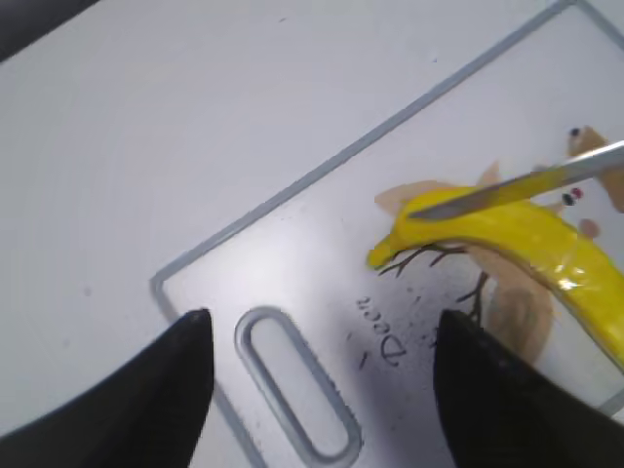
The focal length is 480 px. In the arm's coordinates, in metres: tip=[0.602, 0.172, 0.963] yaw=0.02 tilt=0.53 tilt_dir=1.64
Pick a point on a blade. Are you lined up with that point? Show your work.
Blade: pixel (605, 158)
Where the gripper would land: (327, 323)
Gap right in the picture ≈ 0.173 m
Gap up in the picture ≈ 0.104 m
Picture right, in the arm's axes = (cos(yaw), sin(yaw)) = (cos(0.02), sin(0.02)) = (1.000, 0.020)
Picture up, in the arm's axes = (-sin(yaw), cos(yaw)) = (-0.020, 1.000)
Move = gap right × picture right + gap up × picture up = 0.173 × (1.000, 0.020) + 0.104 × (-0.020, 1.000) = (0.171, 0.107) m
New position = tip + move = (0.602, 0.172) + (0.171, 0.107) = (0.773, 0.279) m
Distance to move = √(0.171² + 0.107²) = 0.202 m
Lined up (within 0.02 m)? 0.202 ≥ 0.02, so no
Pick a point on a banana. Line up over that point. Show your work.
Banana: pixel (527, 233)
Where the gripper would land: (327, 323)
Gap right in the picture ≈ 0.111 m
Gap up in the picture ≈ 0.051 m
Picture right, in the arm's axes = (cos(yaw), sin(yaw)) = (cos(0.02), sin(0.02)) = (1.000, 0.020)
Picture up, in the arm's axes = (-sin(yaw), cos(yaw)) = (-0.020, 1.000)
Move = gap right × picture right + gap up × picture up = 0.111 × (1.000, 0.020) + 0.051 × (-0.020, 1.000) = (0.110, 0.053) m
New position = tip + move = (0.602, 0.172) + (0.110, 0.053) = (0.712, 0.225) m
Distance to move = √(0.110² + 0.053²) = 0.122 m
Lined up before the move (within 0.02 m)? 0.122 ≥ 0.02, so no
